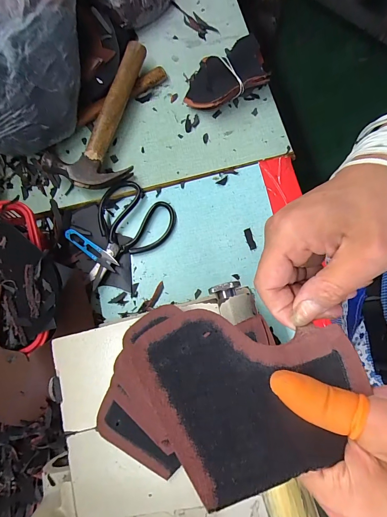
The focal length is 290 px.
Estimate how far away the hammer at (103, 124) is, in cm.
46.5
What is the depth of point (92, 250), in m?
0.443
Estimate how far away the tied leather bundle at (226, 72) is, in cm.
48.6
